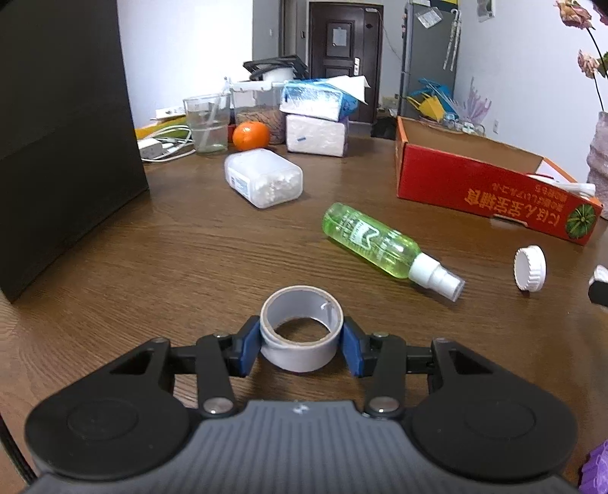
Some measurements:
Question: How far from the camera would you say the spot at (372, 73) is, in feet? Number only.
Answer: 12.5

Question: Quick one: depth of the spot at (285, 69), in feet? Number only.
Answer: 1.5

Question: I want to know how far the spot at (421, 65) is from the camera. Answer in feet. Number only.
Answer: 7.4

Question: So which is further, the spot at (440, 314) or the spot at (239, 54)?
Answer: spot at (239, 54)

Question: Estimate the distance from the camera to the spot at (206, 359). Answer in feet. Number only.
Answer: 0.3

